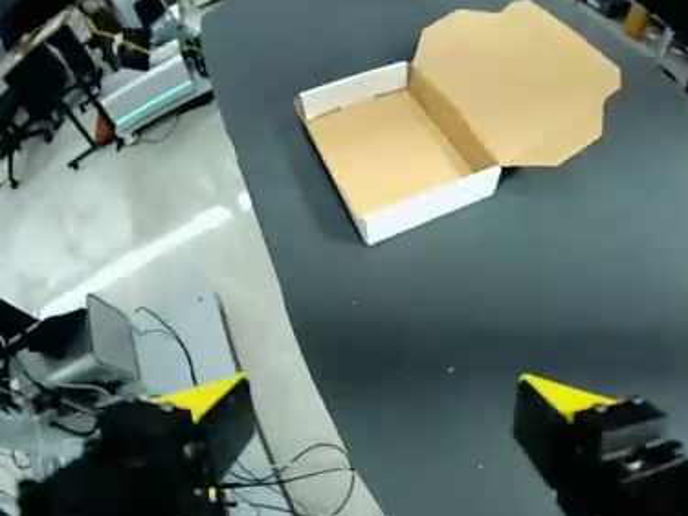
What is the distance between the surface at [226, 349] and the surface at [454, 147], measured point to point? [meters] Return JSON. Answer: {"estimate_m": 0.867}
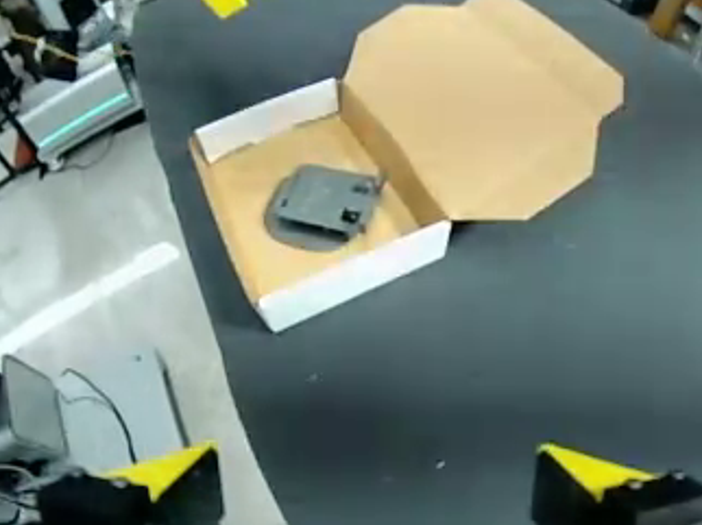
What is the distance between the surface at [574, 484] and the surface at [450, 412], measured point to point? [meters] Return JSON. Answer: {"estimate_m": 0.217}
